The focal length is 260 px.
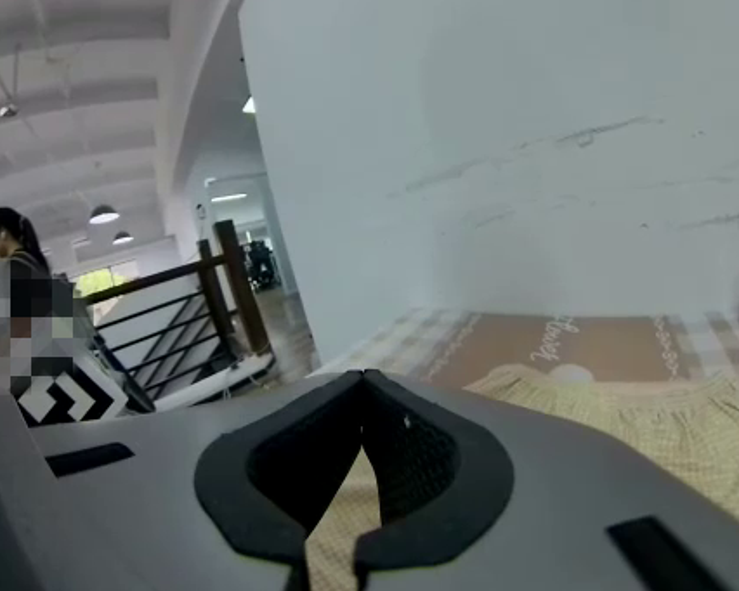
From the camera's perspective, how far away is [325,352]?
1.083 metres

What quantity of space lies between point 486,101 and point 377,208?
339mm

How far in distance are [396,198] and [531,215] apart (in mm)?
288

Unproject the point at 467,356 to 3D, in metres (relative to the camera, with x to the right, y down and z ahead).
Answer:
(0.152, 0.098, 0.402)

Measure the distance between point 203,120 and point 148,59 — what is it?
69.40 inches

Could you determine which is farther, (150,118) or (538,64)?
(150,118)

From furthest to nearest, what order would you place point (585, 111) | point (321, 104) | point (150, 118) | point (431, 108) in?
point (150, 118) → point (321, 104) → point (431, 108) → point (585, 111)

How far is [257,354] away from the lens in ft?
6.916

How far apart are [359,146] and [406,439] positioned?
629mm

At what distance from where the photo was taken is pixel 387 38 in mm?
391

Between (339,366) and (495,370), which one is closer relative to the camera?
(495,370)

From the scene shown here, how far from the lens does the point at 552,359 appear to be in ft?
1.063

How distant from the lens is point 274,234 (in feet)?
14.005

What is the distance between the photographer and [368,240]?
2.185ft

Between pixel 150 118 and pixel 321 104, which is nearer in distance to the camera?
pixel 321 104

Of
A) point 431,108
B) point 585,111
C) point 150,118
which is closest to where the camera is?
point 585,111

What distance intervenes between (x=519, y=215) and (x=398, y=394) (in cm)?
41.8

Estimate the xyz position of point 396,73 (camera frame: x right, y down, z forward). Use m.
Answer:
(0.060, -0.454, 0.420)

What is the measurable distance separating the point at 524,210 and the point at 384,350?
34.8cm

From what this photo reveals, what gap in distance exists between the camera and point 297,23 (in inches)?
20.48

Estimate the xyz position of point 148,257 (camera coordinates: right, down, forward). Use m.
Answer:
(-4.098, -0.547, 3.943)

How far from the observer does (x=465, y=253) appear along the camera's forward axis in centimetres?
49.5

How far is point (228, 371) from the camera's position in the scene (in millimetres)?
2029
